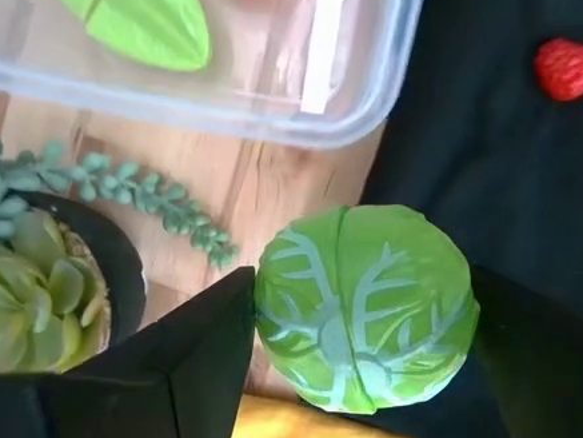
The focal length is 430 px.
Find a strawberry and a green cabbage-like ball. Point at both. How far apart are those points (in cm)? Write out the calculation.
Strawberry: pixel (568, 68), depth ≈ 18.8 cm
Green cabbage-like ball: pixel (360, 306), depth ≈ 8.8 cm
Offset across the image ≈ 12.8 cm
Depth offset = 18.8 - 8.8 = 10.0 cm
Straight-line distance = √(offset across the image² + depth offset²) = √(12.8² + 10.0²) = 16.2 cm
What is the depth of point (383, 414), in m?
0.22
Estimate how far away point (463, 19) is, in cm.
18.3
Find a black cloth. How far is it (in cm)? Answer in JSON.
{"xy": [518, 183], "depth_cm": 19.9}
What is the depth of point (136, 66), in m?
0.22
